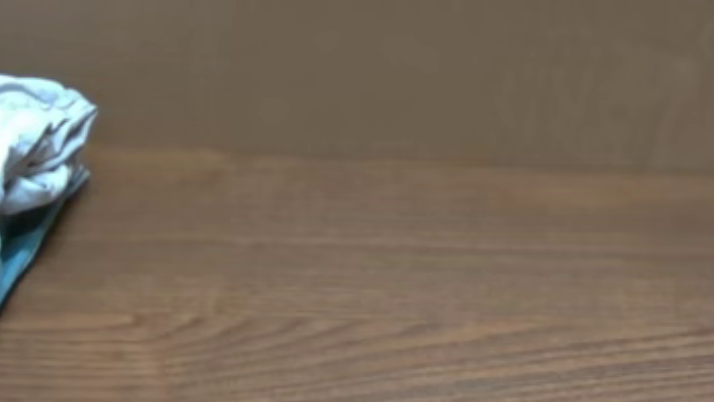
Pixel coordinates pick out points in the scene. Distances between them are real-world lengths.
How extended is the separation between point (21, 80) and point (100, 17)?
0.114 m

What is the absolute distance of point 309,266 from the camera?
1.479ft

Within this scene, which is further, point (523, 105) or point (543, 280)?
point (523, 105)

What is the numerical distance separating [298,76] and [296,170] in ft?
0.265

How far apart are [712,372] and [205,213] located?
36.2 cm

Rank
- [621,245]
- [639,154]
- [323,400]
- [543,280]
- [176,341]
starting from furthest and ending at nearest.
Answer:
[639,154] > [621,245] > [543,280] > [176,341] > [323,400]

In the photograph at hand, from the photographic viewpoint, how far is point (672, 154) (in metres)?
0.648

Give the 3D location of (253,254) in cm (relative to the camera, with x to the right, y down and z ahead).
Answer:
(-7.1, 3.8, 46.2)

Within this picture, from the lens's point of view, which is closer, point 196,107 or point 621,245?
point 621,245

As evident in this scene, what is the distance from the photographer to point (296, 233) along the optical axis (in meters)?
0.490

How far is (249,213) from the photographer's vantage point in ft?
1.683

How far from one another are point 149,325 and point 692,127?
1.735 feet

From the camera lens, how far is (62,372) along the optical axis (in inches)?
13.44

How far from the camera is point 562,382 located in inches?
14.35

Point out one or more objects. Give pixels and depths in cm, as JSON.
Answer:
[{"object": "brown cardboard wall", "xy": [421, 5], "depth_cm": 55.8}]

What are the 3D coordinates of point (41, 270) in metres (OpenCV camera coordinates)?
(-0.202, 0.045, 0.423)

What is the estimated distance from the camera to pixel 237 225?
49.5 centimetres

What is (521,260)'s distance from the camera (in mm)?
482
